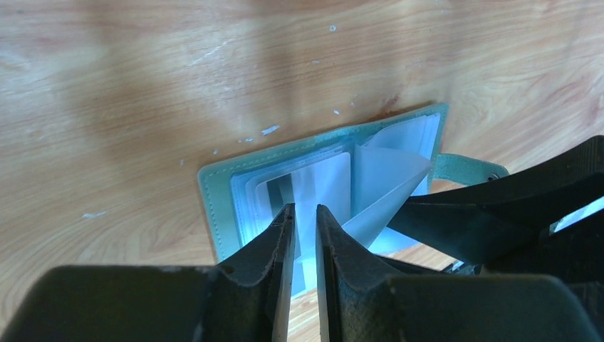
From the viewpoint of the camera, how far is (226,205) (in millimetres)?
147

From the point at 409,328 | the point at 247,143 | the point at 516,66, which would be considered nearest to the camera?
the point at 409,328

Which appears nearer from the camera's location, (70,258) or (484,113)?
(70,258)

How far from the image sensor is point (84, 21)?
0.093 metres

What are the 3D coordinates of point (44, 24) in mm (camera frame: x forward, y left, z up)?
(89, 77, 44)

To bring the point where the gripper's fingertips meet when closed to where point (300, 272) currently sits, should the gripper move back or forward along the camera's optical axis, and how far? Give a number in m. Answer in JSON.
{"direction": "forward", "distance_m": 0.038}

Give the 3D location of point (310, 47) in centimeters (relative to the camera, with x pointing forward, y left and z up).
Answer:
(13.7, -0.1, 5.6)

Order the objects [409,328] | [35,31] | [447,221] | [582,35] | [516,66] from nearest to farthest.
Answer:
[409,328] → [35,31] → [447,221] → [516,66] → [582,35]

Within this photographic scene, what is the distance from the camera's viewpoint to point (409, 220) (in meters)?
0.182

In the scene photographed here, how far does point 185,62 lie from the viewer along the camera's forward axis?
0.113m

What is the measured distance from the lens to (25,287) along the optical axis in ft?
0.382

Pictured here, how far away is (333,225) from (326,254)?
0.026 metres

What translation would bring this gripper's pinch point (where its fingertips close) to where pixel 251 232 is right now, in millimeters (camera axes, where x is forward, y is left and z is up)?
(8, 27, -13)

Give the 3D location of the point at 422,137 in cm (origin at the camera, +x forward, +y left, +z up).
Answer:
(20.3, -7.6, 2.4)

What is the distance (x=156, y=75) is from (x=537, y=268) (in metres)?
0.176

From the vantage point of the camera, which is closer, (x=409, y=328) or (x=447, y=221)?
(x=409, y=328)

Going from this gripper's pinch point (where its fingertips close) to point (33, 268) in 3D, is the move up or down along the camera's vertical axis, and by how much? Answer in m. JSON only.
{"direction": "down", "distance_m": 0.018}

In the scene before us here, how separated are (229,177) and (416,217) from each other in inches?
4.23

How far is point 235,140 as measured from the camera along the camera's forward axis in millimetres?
137

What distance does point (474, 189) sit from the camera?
0.512 ft

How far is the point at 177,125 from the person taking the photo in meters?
0.121

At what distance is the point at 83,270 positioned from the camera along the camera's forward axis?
0.033m

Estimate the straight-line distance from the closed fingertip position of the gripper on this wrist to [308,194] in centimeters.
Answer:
1.8

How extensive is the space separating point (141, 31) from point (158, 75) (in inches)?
0.58

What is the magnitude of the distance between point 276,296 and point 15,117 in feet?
0.325
